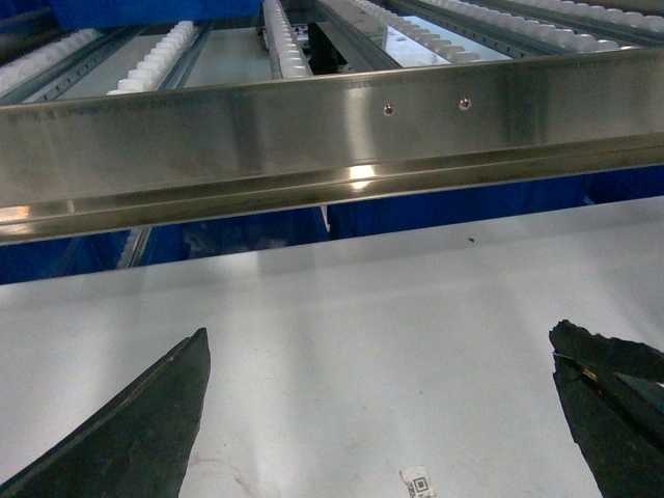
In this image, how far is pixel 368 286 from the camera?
37.7 centimetres

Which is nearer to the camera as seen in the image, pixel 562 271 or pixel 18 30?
pixel 562 271

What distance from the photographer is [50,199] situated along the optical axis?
292mm

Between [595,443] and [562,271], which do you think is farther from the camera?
[562,271]

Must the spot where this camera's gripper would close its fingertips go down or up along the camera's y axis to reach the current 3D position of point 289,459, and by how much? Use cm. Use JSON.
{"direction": "down", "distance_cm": 10.8}

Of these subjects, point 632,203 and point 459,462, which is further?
point 632,203

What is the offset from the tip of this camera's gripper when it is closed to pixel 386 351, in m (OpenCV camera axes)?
(0.028, 0.050, 0.230)

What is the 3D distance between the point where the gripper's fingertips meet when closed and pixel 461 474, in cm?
21.2

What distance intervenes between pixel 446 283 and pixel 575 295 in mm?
113

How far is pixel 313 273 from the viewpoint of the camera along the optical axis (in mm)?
388

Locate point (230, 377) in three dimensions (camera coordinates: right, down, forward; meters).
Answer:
(-0.082, 0.089, 0.315)

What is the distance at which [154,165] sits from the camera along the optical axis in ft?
0.943

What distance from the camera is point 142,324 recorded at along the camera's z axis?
1.151 feet

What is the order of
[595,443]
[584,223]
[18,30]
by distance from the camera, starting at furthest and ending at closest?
[18,30] > [584,223] > [595,443]

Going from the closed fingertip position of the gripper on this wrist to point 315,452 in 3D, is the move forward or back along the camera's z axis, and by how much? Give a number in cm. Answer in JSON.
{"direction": "forward", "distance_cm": 17.5}

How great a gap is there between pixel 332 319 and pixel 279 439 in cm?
10.6

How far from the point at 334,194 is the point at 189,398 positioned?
0.259 m

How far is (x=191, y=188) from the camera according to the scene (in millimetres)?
313

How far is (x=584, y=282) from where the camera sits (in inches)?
14.90

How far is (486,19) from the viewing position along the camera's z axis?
63.6 cm

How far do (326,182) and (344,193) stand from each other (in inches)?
0.71

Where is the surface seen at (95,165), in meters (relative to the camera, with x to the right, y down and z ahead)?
(-0.164, -0.063, 0.281)

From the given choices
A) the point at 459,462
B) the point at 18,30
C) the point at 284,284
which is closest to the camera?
the point at 459,462

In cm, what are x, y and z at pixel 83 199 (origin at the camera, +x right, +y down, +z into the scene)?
(-18.4, -4.3, 30.0)

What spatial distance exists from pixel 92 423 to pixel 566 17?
31.91 inches

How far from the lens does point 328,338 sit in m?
0.339

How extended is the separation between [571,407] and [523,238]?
1.170ft
